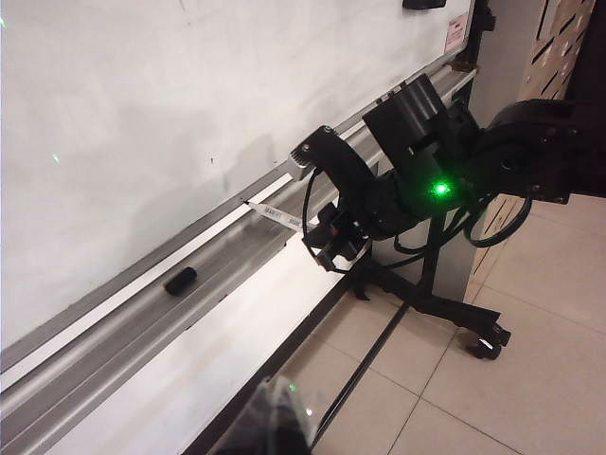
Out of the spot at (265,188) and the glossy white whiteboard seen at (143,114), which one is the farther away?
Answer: spot at (265,188)
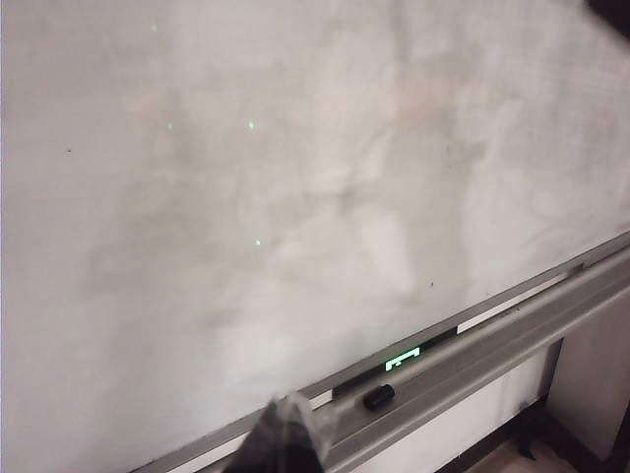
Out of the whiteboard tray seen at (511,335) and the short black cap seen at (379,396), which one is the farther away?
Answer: whiteboard tray
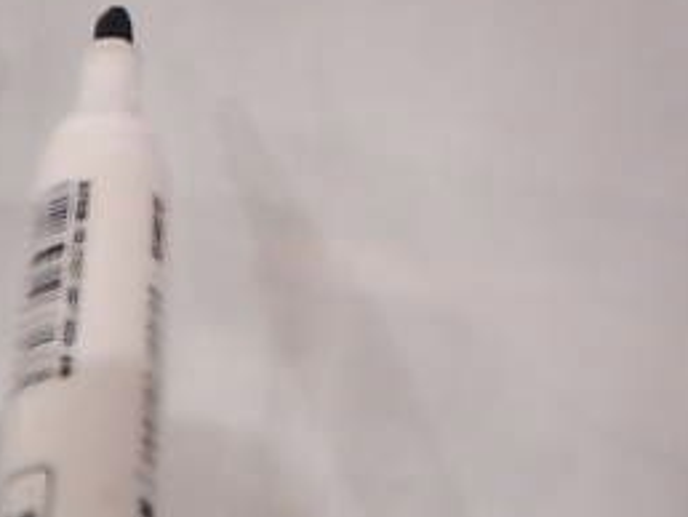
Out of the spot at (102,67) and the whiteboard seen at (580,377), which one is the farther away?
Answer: whiteboard seen at (580,377)
